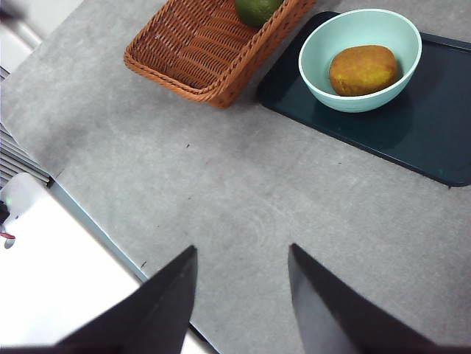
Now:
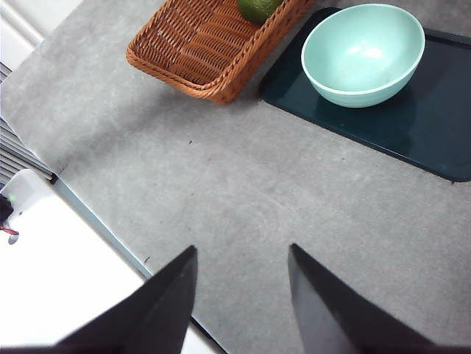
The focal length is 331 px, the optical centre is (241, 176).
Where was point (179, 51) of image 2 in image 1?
[176, 54]
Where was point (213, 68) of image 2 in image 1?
[211, 71]
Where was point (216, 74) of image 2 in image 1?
[214, 78]
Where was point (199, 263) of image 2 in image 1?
[198, 266]
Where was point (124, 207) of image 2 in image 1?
[121, 211]
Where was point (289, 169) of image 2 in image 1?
[287, 174]
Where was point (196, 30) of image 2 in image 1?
[193, 34]
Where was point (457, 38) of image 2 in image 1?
[454, 43]
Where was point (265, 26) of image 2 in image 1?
[262, 31]
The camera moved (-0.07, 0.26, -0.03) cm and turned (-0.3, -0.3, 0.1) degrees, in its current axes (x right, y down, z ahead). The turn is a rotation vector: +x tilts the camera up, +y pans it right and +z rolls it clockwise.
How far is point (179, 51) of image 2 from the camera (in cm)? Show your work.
Same point in image 1: (176, 54)
Lens distortion: small
Without the rotation = (176, 54) rotated by (0.3, 0.3, -0.1) degrees = (177, 52)
Parallax in x = 177 − 179 = -2 px, too small to triangulate
Depth by eye ≈ 51.4 cm
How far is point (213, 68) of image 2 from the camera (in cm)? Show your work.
Same point in image 1: (211, 71)
Lens distortion: small
Without the rotation = (211, 71) rotated by (0.3, 0.3, -0.1) degrees = (213, 69)
Parallax in y = 69 − 68 = 1 px, too small to triangulate
Depth by eye ≈ 47.5 cm
